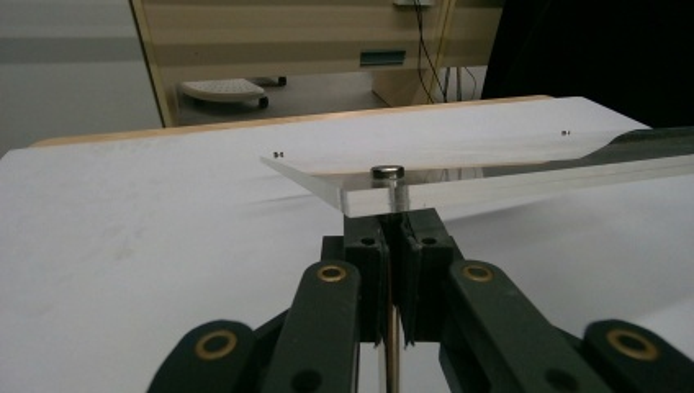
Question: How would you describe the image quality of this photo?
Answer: The photo is somewhat soft and grainy, with little fine detail in the background.

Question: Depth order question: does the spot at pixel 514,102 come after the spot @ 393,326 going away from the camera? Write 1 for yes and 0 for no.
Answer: 1

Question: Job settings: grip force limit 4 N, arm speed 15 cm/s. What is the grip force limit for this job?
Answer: 4 N

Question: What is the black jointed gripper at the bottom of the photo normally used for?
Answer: It is used for grasping and holding objects between its jaws.

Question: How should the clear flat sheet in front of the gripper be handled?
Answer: Grip it gently and steadily so it does not get scratched or cracked.

